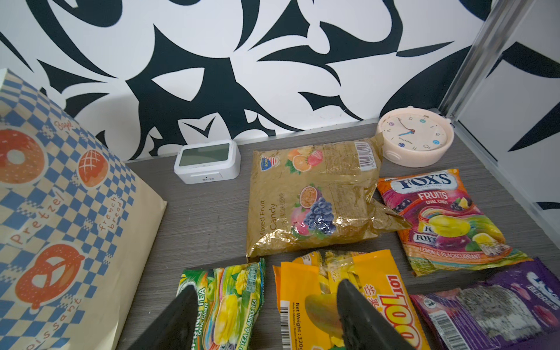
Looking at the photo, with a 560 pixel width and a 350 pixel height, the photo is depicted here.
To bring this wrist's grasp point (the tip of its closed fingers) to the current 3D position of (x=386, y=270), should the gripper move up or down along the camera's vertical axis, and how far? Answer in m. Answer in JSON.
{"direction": "down", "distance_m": 0.051}

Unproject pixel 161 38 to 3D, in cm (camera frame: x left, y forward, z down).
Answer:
(20.6, 37.0, -24.3)

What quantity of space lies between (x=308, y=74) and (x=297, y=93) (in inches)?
1.74

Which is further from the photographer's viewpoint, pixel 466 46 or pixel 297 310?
pixel 466 46

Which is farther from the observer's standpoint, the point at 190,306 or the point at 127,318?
the point at 127,318

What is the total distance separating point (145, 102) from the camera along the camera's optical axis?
46.5 cm

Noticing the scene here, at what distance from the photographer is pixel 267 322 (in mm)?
274

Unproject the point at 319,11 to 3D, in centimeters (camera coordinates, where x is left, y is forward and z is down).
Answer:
(-8.5, 34.2, -26.8)

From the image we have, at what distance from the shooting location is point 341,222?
10.74 inches

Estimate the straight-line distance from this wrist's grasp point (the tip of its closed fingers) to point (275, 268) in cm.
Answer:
17.6

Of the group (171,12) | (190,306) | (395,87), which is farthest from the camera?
(395,87)

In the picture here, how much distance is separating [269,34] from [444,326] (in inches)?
18.46

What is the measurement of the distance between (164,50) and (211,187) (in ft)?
0.891

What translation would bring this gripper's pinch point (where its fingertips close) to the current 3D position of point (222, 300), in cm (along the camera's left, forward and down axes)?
(6.8, 17.5, 11.0)

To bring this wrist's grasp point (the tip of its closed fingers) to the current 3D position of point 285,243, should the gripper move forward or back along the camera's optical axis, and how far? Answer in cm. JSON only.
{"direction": "forward", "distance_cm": 19.8}

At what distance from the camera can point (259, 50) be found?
0.386 meters

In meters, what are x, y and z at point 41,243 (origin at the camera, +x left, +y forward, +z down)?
(0.233, 0.199, 0.064)

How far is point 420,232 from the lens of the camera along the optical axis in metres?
0.275

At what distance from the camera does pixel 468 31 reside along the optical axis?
1.206 feet

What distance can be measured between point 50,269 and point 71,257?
0.79 inches

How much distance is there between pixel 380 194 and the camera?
1.152 feet

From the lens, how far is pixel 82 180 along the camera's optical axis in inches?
9.61

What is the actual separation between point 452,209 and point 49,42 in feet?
2.458

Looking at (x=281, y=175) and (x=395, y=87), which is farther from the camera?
(x=395, y=87)

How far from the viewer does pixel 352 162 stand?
12.88 inches

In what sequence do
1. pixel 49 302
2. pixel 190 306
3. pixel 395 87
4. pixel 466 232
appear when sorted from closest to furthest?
pixel 190 306, pixel 49 302, pixel 466 232, pixel 395 87

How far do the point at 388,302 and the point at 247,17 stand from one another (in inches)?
17.55
